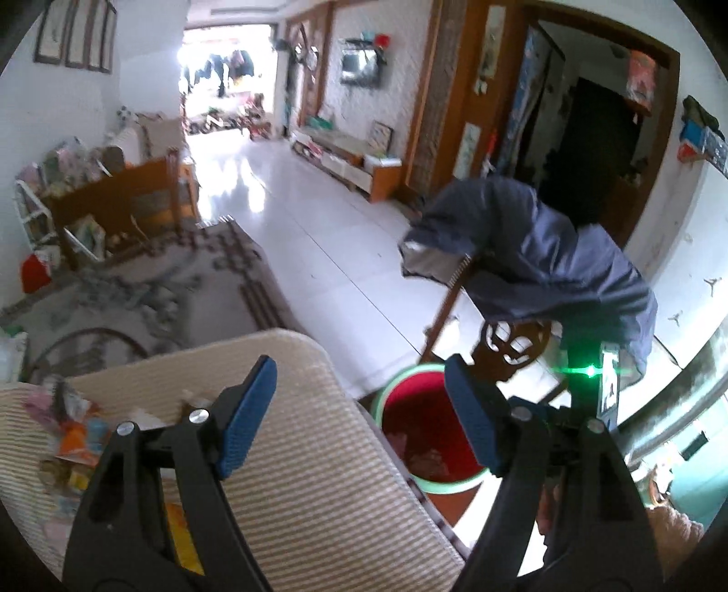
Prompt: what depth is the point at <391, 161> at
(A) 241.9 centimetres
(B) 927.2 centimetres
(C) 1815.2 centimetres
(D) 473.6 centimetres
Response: (A) 241.9 centimetres

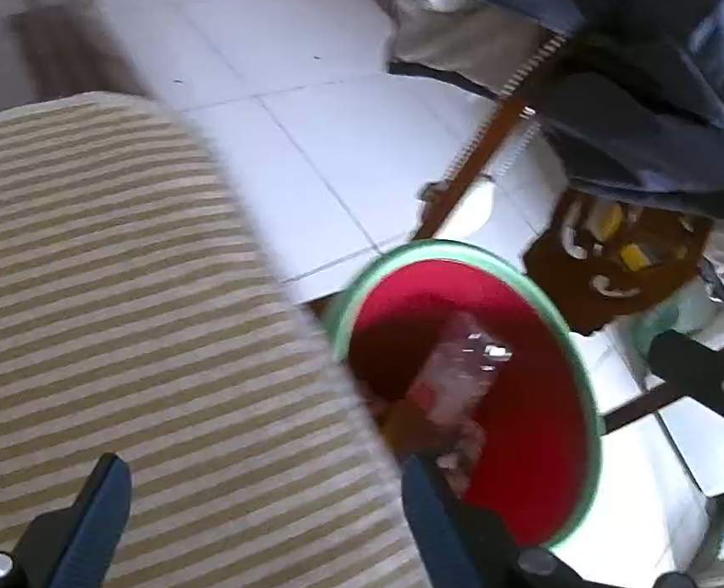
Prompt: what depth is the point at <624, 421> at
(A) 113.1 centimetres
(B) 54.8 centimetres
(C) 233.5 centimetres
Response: (B) 54.8 centimetres

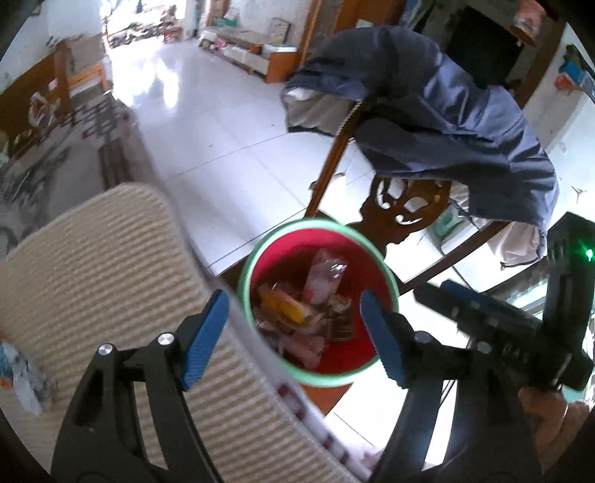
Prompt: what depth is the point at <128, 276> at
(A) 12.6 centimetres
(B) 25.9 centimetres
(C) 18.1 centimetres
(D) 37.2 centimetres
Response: (C) 18.1 centimetres

